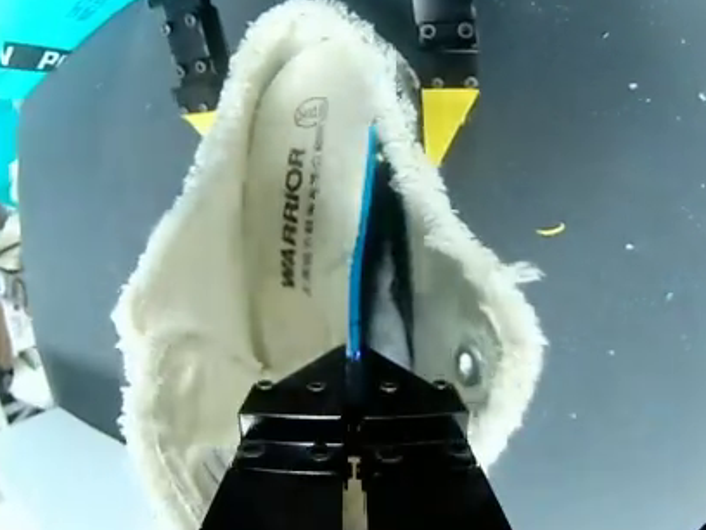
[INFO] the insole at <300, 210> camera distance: 119 mm
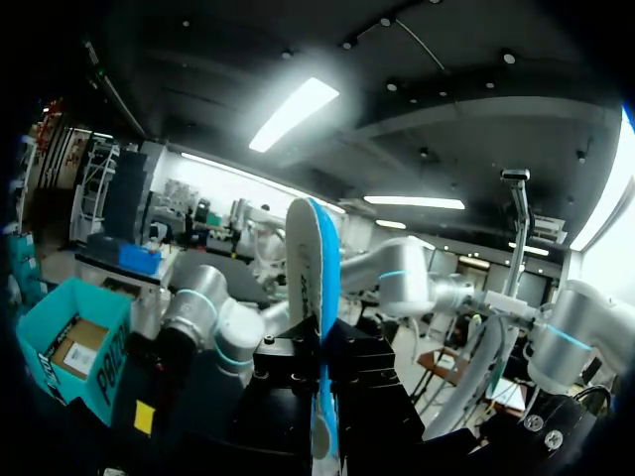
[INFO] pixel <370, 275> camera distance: 489 mm
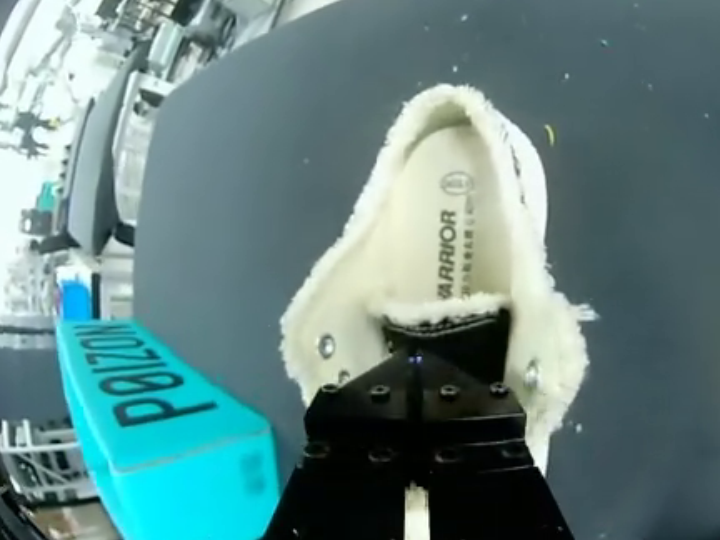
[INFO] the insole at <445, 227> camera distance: 169 mm
